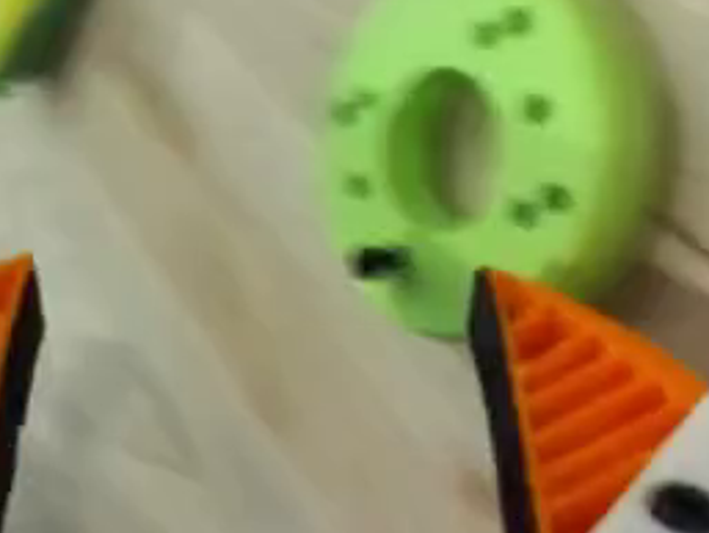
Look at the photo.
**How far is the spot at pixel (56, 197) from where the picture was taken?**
approx. 43.7 cm

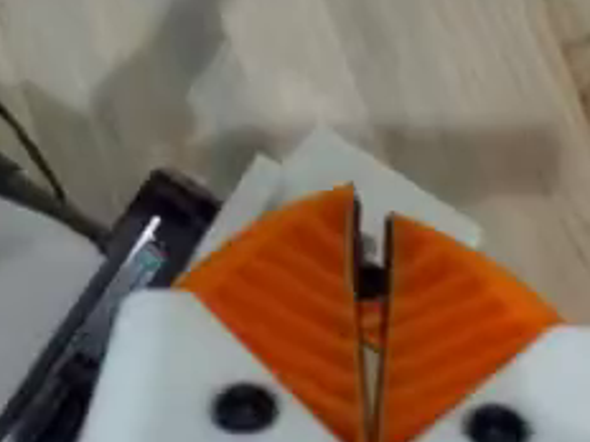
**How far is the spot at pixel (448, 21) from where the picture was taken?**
approx. 40.5 cm

